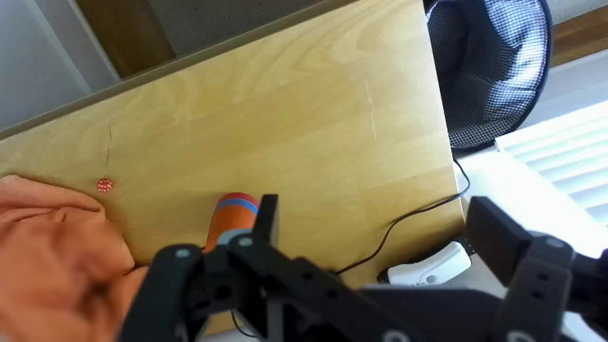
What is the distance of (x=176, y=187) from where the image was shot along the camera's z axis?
55.4 centimetres

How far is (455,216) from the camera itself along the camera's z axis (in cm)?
58.4

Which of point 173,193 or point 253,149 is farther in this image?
point 173,193

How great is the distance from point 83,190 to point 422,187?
0.539 meters

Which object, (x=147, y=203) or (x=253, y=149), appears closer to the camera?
(x=253, y=149)

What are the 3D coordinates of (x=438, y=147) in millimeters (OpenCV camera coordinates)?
(197, -39, 522)

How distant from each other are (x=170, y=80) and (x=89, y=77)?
0.873m

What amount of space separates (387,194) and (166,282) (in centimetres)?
49.7

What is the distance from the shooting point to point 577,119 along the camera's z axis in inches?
33.69

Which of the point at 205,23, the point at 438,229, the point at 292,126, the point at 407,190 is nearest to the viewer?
the point at 292,126

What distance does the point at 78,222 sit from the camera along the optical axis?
54.7 cm

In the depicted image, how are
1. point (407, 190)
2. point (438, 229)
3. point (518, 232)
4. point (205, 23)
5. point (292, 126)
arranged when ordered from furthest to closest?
point (205, 23)
point (438, 229)
point (407, 190)
point (292, 126)
point (518, 232)

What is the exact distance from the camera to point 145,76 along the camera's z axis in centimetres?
49.9

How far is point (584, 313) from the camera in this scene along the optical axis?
0.115 m

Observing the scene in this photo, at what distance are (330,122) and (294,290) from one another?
433 millimetres

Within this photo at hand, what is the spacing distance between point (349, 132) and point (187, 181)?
264 millimetres

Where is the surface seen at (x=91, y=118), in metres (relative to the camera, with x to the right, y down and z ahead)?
(-0.309, -0.078, 0.501)

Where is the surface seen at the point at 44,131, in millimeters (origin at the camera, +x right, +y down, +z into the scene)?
(-384, -60, 511)

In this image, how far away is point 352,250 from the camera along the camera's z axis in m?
0.616

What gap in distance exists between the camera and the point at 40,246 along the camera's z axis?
536 millimetres

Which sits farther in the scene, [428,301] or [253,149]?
[253,149]

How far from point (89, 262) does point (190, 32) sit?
0.939 metres

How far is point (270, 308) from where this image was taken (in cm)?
9.6
